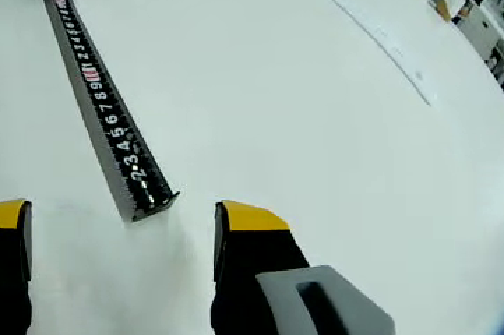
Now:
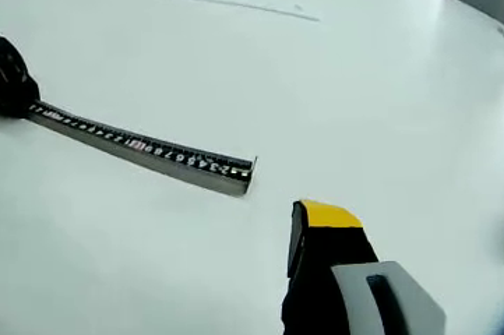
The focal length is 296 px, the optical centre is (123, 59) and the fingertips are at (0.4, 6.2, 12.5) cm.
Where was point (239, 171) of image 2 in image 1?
[149, 190]
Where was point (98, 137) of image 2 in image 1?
[70, 43]
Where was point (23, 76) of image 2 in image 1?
out of view
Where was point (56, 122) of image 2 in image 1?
[56, 8]
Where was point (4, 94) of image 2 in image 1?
out of view
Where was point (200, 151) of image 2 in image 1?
[136, 131]
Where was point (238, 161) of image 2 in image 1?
[159, 178]
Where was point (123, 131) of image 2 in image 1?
[95, 53]
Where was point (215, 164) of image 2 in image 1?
[136, 158]
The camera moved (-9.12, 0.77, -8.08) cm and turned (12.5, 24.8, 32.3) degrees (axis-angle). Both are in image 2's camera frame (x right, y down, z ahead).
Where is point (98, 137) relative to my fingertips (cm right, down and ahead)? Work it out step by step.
Match in image 1: (70, 43)
Lens distortion: small
Corrected for the turn = (70, 43) rotated by (-12.5, -24.8, -32.3) degrees = (-60, 188)
Disparity in x = -60 - 98 = -158 px
Pixels from centre = -60 - 123 = -183 px
Depth = (focal length · move right - pixels from centre · move ahead) / disparity = (296 · (-9.12) - (-183) · (-8.08)) / (-158) = (-2699.52 - 1478.64) / (-158) = -4178.16 / (-158) = 26.4 cm
Right of the camera ≈ -2.3 cm
Down from the camera ≈ 7.2 cm
Offset = (right, down, depth) - fingertips = (-2.3, 7.2, 26.4) - (0.4, 6.2, 12.5) = (-2.7, 1.0, 13.9) cm
If I closed now, would that point be between the fingertips? no
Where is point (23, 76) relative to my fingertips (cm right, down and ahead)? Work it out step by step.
Match in image 1: out of view, so can't triangulate
Depth by eye ≈ 30.1 cm
Right of the camera ≈ -10.6 cm
Down from the camera ≈ 1.8 cm
Offset = (right, down, depth) - fingertips = (-10.6, 1.8, 30.1) - (0.4, 6.2, 12.5) = (-11.0, -4.4, 17.6) cm
If I closed now, would that point be between the fingertips? no
